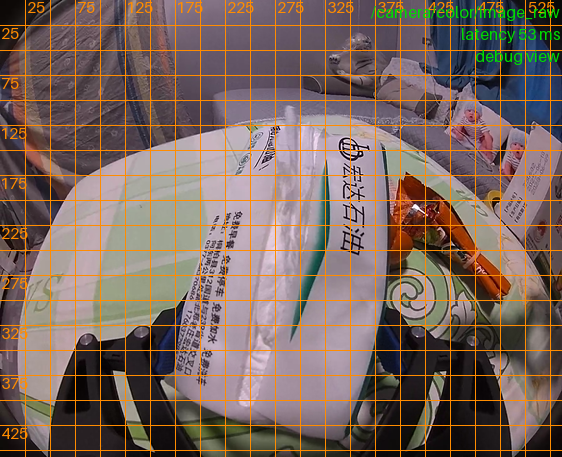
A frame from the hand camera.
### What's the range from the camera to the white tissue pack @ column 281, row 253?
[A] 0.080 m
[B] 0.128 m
A

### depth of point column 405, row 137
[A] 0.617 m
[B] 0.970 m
B

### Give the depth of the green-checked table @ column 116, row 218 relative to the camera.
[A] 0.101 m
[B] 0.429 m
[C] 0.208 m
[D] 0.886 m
C

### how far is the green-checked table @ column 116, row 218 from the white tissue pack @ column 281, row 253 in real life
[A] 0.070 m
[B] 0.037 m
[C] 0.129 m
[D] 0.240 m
D

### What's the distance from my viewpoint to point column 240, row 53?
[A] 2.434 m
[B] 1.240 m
B

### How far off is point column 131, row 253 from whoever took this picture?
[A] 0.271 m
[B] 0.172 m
B

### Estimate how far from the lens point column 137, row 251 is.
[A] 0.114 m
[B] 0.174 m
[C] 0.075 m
B

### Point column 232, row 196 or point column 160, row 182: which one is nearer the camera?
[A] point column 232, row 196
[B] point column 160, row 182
A

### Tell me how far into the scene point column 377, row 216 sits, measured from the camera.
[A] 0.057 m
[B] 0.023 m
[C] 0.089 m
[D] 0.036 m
C

